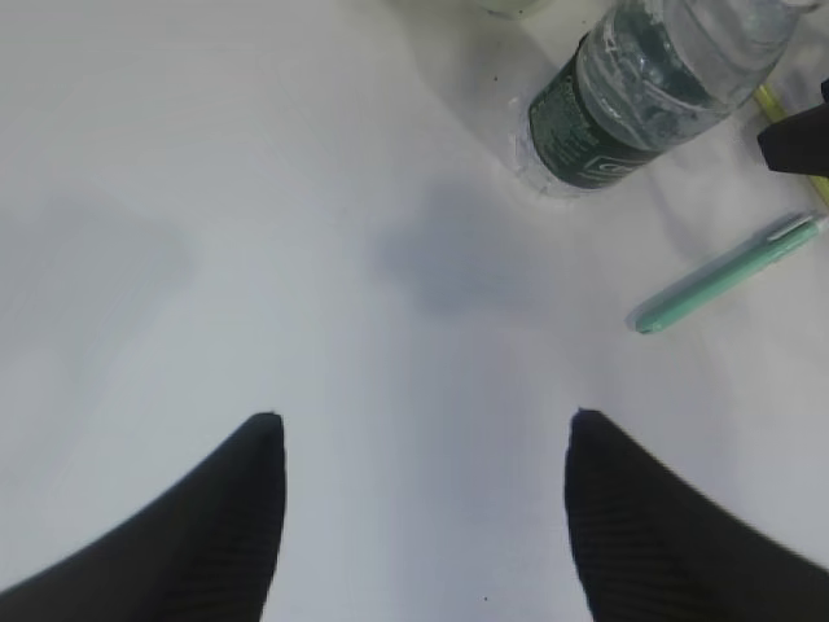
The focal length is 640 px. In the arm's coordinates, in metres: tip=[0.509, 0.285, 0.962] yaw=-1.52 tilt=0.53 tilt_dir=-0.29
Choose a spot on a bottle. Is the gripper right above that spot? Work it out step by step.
Bottle: at (663, 68)
Going straight down, the gripper lands at: (344, 406)
Offset right in the image ≈ 0.097 m
Offset up in the image ≈ 0.121 m
Image right, in the arm's axes = (cos(yaw), sin(yaw)) = (cos(-1.52), sin(-1.52)) = (0.051, -0.999)
Image up, in the arm's axes = (-sin(yaw), cos(yaw)) = (0.999, 0.051)
Move = offset right × image right + offset up × image up = 0.097 × (0.051, -0.999) + 0.121 × (0.999, 0.051) = (0.126, -0.091) m
New position = tip + move = (0.509, 0.285) + (0.126, -0.091) = (0.635, 0.194) m
Length of the move = √(0.126² + (-0.091)²) = 0.155 m
Lined up (within 0.02 m)? 0.155 ≥ 0.02, so no
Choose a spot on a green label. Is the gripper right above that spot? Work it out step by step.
Green label: at (574, 145)
Going straight down, the gripper lands at: (344, 406)
Offset right in the image ≈ 0.091 m
Offset up in the image ≈ 0.114 m
Image right, in the arm's axes = (cos(yaw), sin(yaw)) = (cos(-1.52), sin(-1.52)) = (0.051, -0.999)
Image up, in the arm's axes = (-sin(yaw), cos(yaw)) = (0.999, 0.051)
Move = offset right × image right + offset up × image up = 0.091 × (0.051, -0.999) + 0.114 × (0.999, 0.051) = (0.119, -0.085) m
New position = tip + move = (0.509, 0.285) + (0.119, -0.085) = (0.628, 0.200) m
Length of the move = √(0.119² + (-0.085)²) = 0.146 m
Lined up (within 0.02 m)? 0.146 ≥ 0.02, so no
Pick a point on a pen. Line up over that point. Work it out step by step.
Pen: at (781, 242)
Going straight down, the gripper lands at: (344, 406)
Offset right in the image ≈ 0.232 m
Offset up in the image ≈ 0.087 m
Image right, in the arm's axes = (cos(yaw), sin(yaw)) = (cos(-1.52), sin(-1.52)) = (0.051, -0.999)
Image up, in the arm's axes = (-sin(yaw), cos(yaw)) = (0.999, 0.051)
Move = offset right × image right + offset up × image up = 0.232 × (0.051, -0.999) + 0.087 × (0.999, 0.051) = (0.099, -0.227) m
New position = tip + move = (0.509, 0.285) + (0.099, -0.227) = (0.608, 0.058) m
Length of the move = √(0.099² + (-0.227)²) = 0.248 m
Lined up before moving (within 0.02 m)? 0.248 ≥ 0.02, so no
